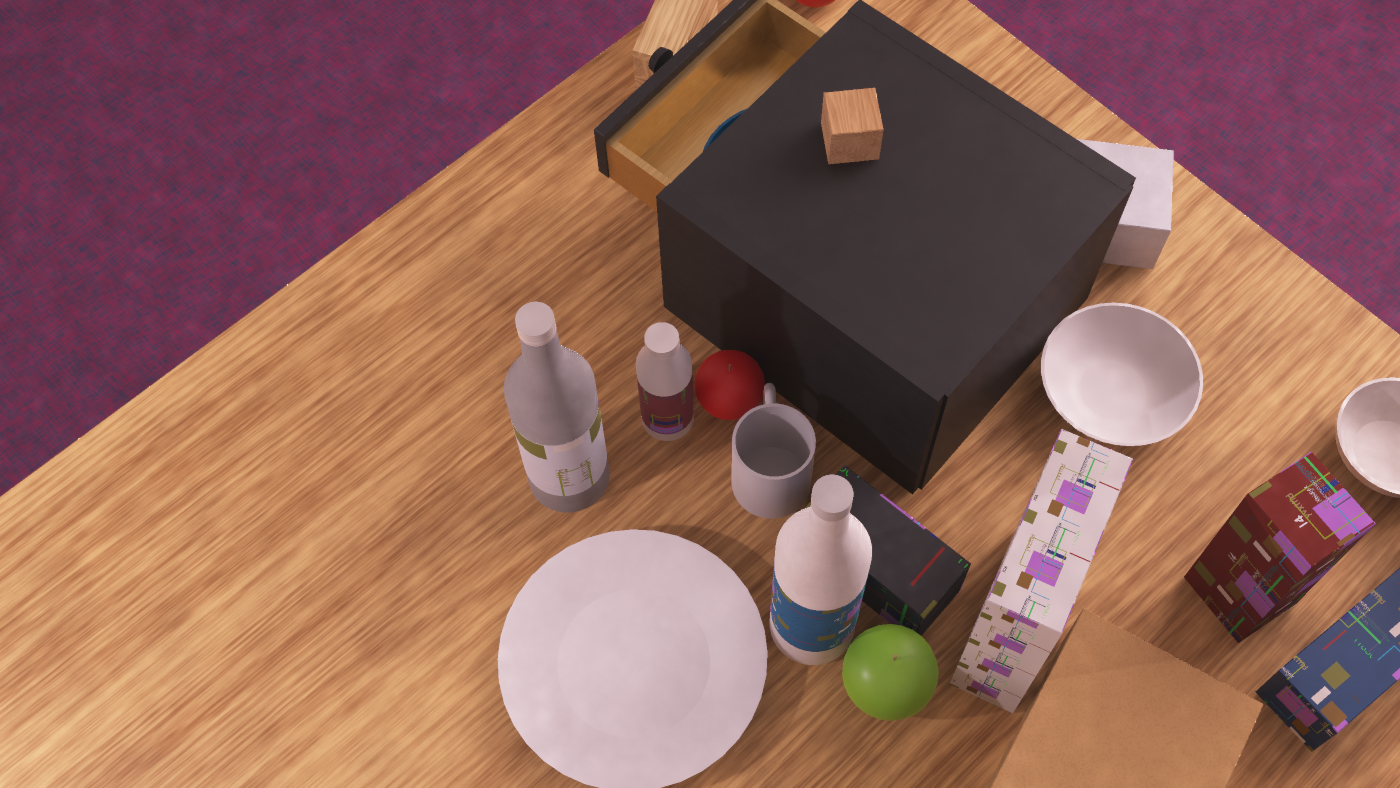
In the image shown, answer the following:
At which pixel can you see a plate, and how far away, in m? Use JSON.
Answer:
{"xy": [632, 660], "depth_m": 1.405}

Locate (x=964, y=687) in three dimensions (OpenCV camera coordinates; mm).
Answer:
(230, 255, 1384)

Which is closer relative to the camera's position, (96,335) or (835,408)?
(835,408)

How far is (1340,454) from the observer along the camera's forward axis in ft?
4.777

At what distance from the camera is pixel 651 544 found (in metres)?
1.436

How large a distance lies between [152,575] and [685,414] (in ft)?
1.662

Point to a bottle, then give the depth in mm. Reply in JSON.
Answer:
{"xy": [556, 416], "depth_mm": 1299}

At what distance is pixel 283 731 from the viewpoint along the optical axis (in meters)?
1.385

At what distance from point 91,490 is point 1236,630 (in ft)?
3.441

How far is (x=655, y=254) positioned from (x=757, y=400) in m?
0.209

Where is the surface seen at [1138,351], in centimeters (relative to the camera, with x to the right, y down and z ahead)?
(42.0, -4.1, 152.7)

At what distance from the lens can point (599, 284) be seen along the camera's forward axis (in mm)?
1579

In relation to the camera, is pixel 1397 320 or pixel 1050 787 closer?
pixel 1050 787

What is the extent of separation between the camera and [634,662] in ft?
4.606

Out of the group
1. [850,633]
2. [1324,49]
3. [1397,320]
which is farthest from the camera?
[1324,49]

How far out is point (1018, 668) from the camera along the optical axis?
1284 millimetres

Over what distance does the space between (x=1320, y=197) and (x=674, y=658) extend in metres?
1.788

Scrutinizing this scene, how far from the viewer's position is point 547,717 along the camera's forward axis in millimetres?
1375

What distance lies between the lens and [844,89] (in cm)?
143.8
